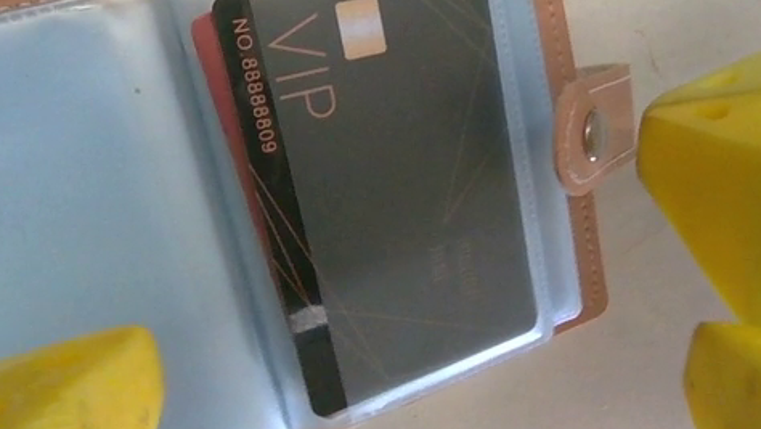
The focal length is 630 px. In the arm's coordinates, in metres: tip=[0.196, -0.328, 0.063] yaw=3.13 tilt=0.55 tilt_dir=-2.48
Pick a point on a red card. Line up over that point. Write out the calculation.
Red card: at (219, 98)
Going straight down, the gripper lands at: (345, 278)
Gap right in the picture ≈ -0.022 m
Gap up in the picture ≈ 0.037 m
Picture right, in the arm's axes = (cos(yaw), sin(yaw)) = (cos(3.13), sin(3.13)) = (-1.000, 0.012)
Picture up, in the arm's axes = (-sin(yaw), cos(yaw)) = (-0.012, -1.000)
Move = gap right · picture right + gap up · picture up = -0.022 · (-1.000, 0.012) + 0.037 · (-0.012, -1.000) = (0.022, -0.037) m
New position = tip + move = (0.196, -0.328) + (0.022, -0.037) = (0.218, -0.365) m
Length of the move = √(0.022² + (-0.037)²) = 0.043 m
Lined up to begin with (within 0.02 m)? 0.043 ≥ 0.02, so no
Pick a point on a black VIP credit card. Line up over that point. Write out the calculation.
Black VIP credit card: at (395, 187)
Going straight down, the gripper lands at: (345, 278)
Gap right in the picture ≈ 0.011 m
Gap up in the picture ≈ 0.018 m
Picture right, in the arm's axes = (cos(yaw), sin(yaw)) = (cos(3.13), sin(3.13)) = (-1.000, 0.012)
Picture up, in the arm's axes = (-sin(yaw), cos(yaw)) = (-0.012, -1.000)
Move = gap right · picture right + gap up · picture up = 0.011 · (-1.000, 0.012) + 0.018 · (-0.012, -1.000) = (-0.011, -0.018) m
New position = tip + move = (0.196, -0.328) + (-0.011, -0.018) = (0.185, -0.346) m
Length of the move = √((-0.011)² + (-0.018)²) = 0.021 m
Lined up to begin with (within 0.02 m)? 0.021 ≥ 0.02, so no
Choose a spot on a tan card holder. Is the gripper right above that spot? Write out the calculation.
Tan card holder: at (540, 12)
Going straight down, the gripper lands at: (345, 278)
Gap right in the picture ≈ 0.048 m
Gap up in the picture ≈ 0.053 m
Picture right, in the arm's axes = (cos(yaw), sin(yaw)) = (cos(3.13), sin(3.13)) = (-1.000, 0.012)
Picture up, in the arm's axes = (-sin(yaw), cos(yaw)) = (-0.012, -1.000)
Move = gap right · picture right + gap up · picture up = 0.048 · (-1.000, 0.012) + 0.053 · (-0.012, -1.000) = (-0.049, -0.052) m
New position = tip + move = (0.196, -0.328) + (-0.049, -0.052) = (0.147, -0.380) m
Length of the move = √((-0.049)² + (-0.052)²) = 0.071 m
Lined up (within 0.02 m)? 0.071 ≥ 0.02, so no
